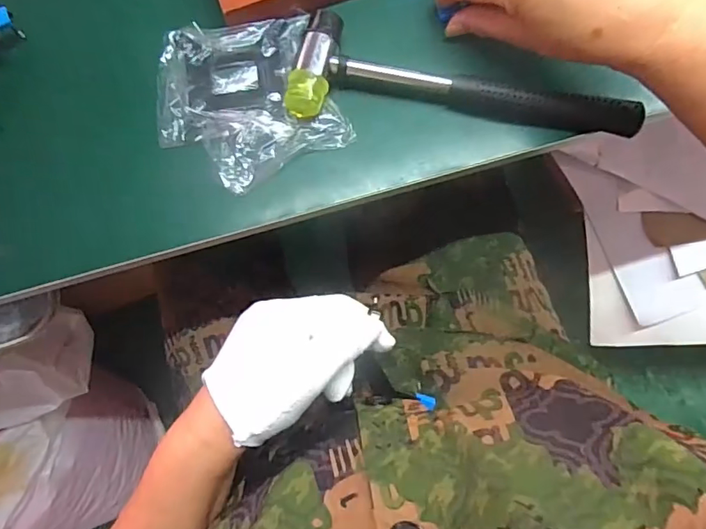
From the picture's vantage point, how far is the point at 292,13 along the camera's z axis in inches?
15.15

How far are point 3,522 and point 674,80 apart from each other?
0.952 m

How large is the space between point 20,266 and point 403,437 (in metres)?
0.333

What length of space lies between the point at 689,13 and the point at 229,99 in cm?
28.7

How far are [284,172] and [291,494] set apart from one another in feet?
0.699

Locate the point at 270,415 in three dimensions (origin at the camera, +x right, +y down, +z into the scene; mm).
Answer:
(-49, 89, 298)

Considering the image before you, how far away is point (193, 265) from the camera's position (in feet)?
1.761

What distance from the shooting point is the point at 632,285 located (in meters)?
0.863

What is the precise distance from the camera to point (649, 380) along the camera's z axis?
1.106 m

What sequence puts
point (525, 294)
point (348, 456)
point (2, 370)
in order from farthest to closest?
point (2, 370) > point (525, 294) > point (348, 456)

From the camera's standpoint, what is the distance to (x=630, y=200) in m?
0.827

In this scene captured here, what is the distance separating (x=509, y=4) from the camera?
31.7 cm

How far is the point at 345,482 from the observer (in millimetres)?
276

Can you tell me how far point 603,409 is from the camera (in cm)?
26.9

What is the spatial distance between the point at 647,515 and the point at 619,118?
260 mm

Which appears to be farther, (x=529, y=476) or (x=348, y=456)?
(x=348, y=456)

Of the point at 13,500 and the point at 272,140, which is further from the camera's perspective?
the point at 13,500

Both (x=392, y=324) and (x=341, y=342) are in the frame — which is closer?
(x=341, y=342)

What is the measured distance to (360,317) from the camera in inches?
13.09

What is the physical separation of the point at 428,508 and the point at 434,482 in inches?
0.56

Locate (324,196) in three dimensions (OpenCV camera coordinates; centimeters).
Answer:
(-2.2, -4.9, 36.5)

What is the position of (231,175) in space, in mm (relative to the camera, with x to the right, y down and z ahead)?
(-91, -66, 369)

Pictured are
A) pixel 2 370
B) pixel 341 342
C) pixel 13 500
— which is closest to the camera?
pixel 341 342
